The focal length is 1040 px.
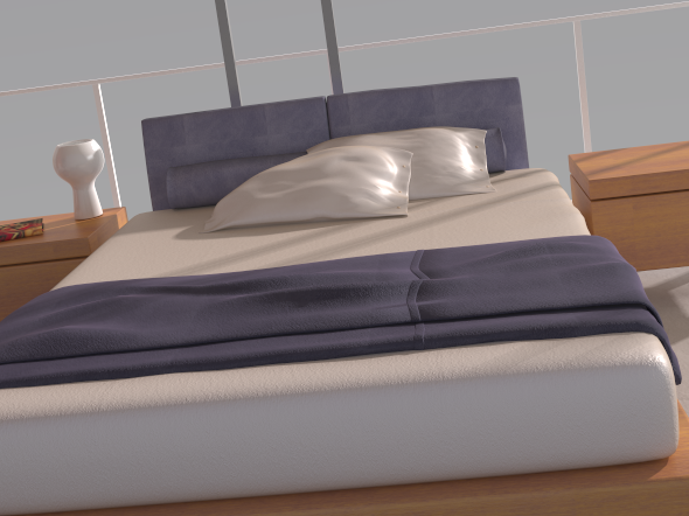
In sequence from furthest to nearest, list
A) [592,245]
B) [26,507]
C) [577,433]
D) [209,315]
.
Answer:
[592,245] → [209,315] → [26,507] → [577,433]

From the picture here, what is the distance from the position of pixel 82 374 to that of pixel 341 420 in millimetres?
698

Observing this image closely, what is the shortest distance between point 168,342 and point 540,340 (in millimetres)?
953

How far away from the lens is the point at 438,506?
235cm

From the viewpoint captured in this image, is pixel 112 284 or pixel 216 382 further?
pixel 112 284

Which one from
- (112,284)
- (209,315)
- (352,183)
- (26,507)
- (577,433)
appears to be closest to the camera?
(577,433)

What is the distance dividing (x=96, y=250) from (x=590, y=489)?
231 cm

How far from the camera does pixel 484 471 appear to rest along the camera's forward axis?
7.78 feet

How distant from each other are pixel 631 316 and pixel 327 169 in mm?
1759

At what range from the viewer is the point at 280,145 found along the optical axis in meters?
4.54

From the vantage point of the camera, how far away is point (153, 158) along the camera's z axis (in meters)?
4.59

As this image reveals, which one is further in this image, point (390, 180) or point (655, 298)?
point (655, 298)

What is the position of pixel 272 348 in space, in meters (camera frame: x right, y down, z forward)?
(-0.18, 0.22, 2.59)

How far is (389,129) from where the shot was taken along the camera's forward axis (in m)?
4.48

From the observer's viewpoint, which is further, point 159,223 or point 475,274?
point 159,223

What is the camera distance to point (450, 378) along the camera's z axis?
7.68 ft

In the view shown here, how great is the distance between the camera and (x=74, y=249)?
424cm

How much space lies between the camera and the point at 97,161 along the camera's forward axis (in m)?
4.51

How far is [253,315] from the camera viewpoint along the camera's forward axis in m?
2.82

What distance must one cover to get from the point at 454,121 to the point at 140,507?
8.17 ft

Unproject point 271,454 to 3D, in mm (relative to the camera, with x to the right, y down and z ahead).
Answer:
(-166, 444, 2383)

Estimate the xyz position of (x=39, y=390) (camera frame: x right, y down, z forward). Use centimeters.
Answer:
(-76, 33, 257)

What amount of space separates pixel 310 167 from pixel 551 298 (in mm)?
1609
